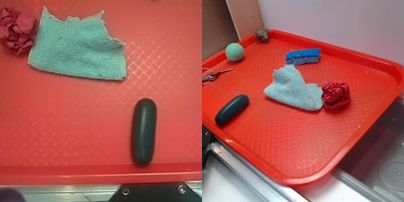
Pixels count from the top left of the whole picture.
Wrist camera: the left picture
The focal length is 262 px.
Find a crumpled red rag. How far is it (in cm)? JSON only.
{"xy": [13, 30], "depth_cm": 29.8}
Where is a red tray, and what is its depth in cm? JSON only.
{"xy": [51, 167], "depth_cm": 30.1}
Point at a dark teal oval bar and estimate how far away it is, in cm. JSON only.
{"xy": [143, 130], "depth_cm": 28.7}
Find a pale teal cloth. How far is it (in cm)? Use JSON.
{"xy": [78, 48], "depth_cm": 30.4}
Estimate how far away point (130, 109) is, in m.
0.31
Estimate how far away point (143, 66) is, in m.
0.31
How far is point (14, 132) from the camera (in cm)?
30.4
